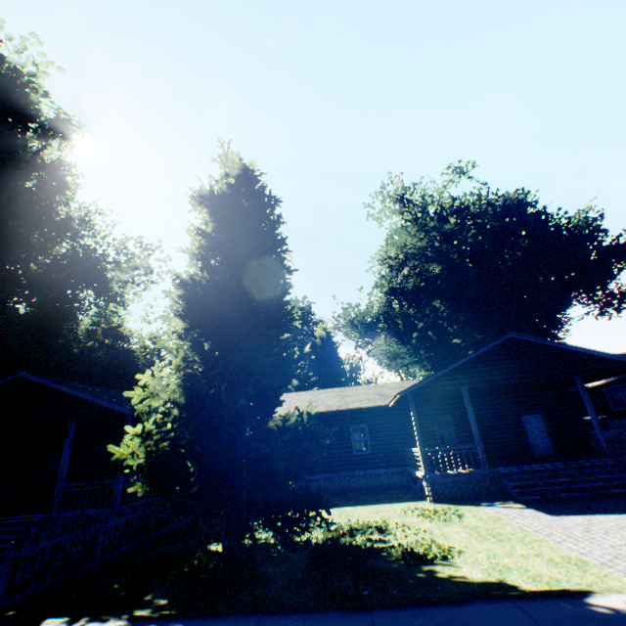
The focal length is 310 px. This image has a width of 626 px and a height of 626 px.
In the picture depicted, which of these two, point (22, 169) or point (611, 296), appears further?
point (611, 296)

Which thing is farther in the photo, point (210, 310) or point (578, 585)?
point (210, 310)

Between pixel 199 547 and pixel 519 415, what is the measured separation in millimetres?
17906

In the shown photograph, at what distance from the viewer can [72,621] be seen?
549 cm

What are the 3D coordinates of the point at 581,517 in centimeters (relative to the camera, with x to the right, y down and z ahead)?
(780, 595, 909)

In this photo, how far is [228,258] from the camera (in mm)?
9750

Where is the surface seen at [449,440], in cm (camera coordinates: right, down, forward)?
(1183, 1107, 2714)

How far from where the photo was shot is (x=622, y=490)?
442 inches

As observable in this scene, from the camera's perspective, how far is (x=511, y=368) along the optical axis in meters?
14.6

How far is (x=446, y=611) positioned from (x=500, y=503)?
30.0 ft

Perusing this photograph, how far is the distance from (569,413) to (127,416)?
75.7 ft

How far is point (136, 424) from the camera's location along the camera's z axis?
16.7 m

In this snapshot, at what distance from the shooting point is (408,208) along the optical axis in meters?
30.4

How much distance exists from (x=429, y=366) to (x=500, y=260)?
1228 cm

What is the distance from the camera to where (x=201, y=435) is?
7.40m

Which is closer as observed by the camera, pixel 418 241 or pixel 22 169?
pixel 22 169

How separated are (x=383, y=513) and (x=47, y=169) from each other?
131 feet

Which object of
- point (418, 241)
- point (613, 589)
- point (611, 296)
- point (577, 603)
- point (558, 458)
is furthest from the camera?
point (611, 296)

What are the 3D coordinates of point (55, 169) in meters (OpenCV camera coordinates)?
(-24.79, -13.78, 30.11)

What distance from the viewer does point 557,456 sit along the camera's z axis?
16.8 meters

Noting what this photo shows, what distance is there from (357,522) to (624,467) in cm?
1136

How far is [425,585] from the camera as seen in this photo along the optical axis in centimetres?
588

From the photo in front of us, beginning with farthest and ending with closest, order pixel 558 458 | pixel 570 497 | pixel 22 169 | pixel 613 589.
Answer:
pixel 22 169, pixel 558 458, pixel 570 497, pixel 613 589
